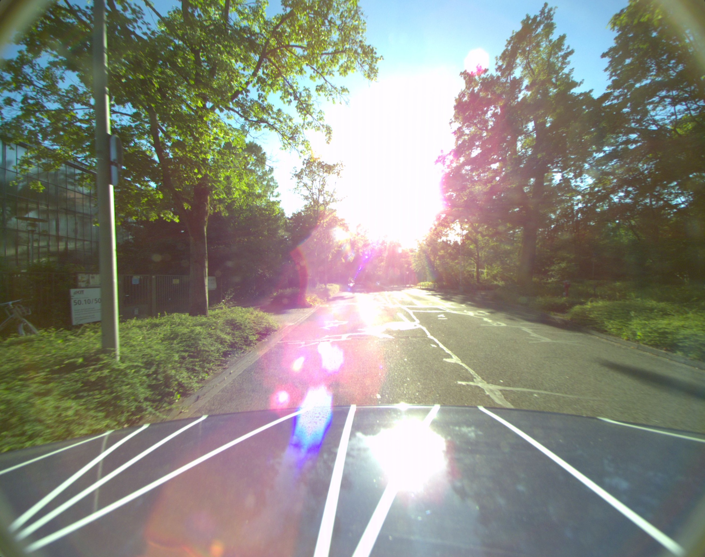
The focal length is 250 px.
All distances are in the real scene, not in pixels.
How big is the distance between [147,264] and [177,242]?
1.86 m

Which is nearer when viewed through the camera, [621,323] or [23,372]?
[23,372]

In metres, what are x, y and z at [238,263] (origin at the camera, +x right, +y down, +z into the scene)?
(-6.55, -1.00, 14.06)

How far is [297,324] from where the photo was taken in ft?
32.5

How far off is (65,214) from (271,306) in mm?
20555

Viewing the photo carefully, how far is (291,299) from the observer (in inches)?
605

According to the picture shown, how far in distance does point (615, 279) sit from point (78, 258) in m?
56.4

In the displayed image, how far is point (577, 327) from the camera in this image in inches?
329

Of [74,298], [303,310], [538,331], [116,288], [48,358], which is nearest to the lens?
[48,358]

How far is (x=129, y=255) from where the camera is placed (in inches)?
529

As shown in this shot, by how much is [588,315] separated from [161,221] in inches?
501

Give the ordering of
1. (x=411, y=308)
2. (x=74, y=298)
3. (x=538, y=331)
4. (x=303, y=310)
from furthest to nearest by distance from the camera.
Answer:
(x=411, y=308) > (x=303, y=310) > (x=538, y=331) > (x=74, y=298)

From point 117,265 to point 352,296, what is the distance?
17605 mm

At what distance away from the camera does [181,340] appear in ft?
14.7

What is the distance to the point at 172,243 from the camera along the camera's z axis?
12886mm

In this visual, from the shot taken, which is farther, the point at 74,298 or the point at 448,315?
the point at 448,315

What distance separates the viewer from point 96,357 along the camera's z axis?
3538mm

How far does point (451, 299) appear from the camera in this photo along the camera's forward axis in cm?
2324

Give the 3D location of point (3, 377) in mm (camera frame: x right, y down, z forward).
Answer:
(-3776, 1030, 2666)

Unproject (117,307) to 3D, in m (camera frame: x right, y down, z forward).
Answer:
(-7.72, 0.87, 8.10)

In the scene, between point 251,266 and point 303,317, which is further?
point 251,266

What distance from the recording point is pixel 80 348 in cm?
360

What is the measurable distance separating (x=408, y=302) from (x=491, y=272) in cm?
1697
